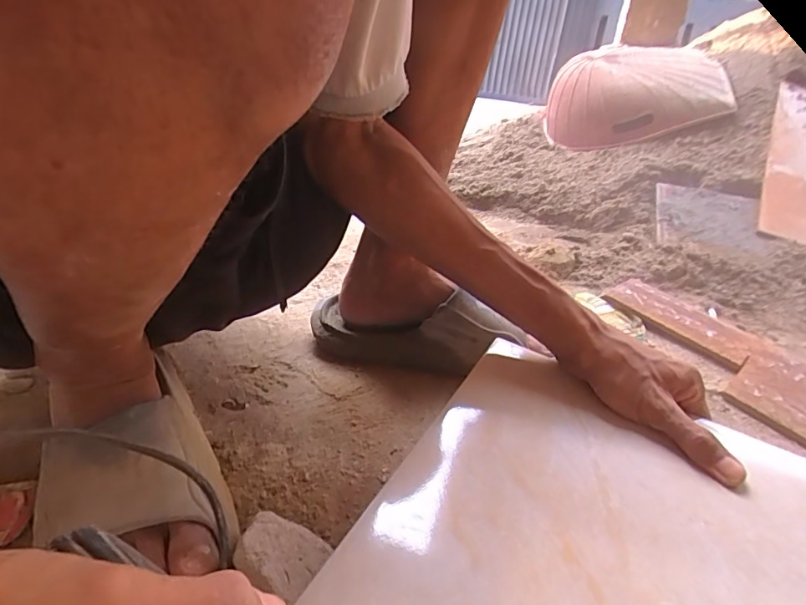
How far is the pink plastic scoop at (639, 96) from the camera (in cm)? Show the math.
Endpoints: (543, 118), (730, 82)
True size ≈ 44.4 cm
Size in the image = √((730 − 543)² + (118 − 82)²) = 190 px
Focal length ≈ 480 px
Depth = focal length × true size / size in the image = 480 × 44.4 / 190 = 112.2 cm
